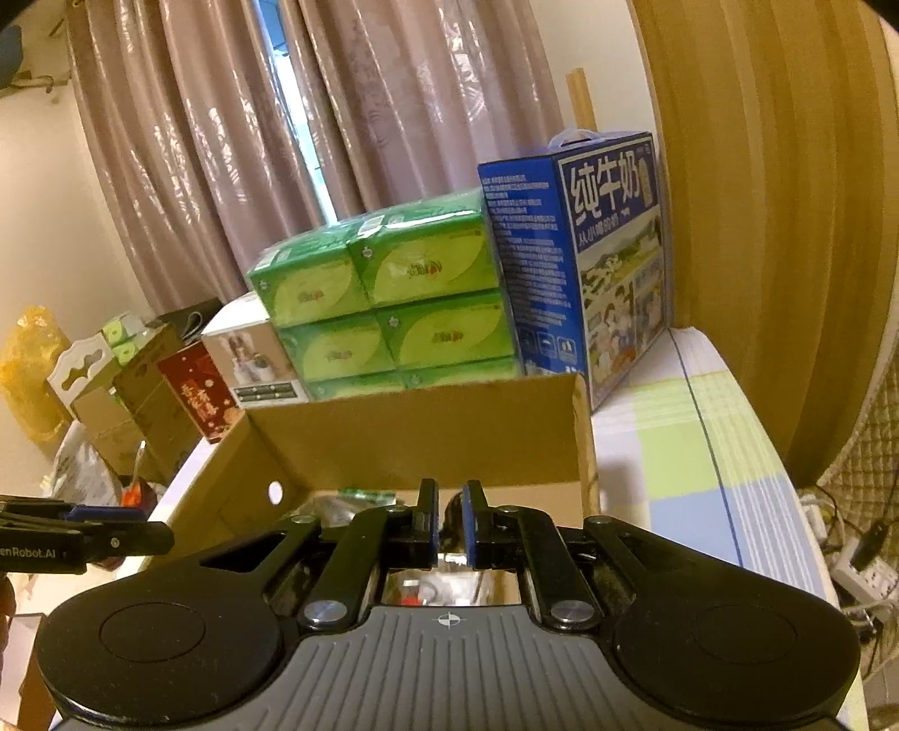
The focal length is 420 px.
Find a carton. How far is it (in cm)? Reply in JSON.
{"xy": [460, 328], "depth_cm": 42.1}
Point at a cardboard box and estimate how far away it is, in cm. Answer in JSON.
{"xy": [522, 437], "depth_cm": 35.2}
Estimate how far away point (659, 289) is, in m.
0.489
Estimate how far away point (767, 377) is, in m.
0.548
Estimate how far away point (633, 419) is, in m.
0.422
